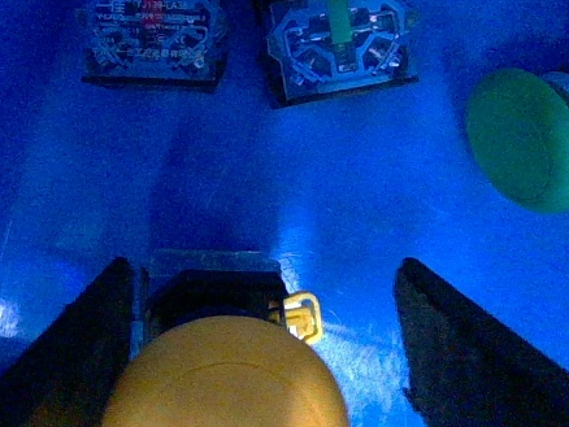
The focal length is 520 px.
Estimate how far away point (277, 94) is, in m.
0.125
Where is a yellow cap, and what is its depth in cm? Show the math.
Position in the image: (226, 388)
Endpoints: (114, 390), (338, 390)
Size in pixels = 338 - 114 = 224 px
Physical size ≈ 3.2 cm
Depth = focal length × physical size / size in pixels = 520 × 3.2 / 224 = 7.4 cm
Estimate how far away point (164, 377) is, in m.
0.069
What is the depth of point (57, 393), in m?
0.066
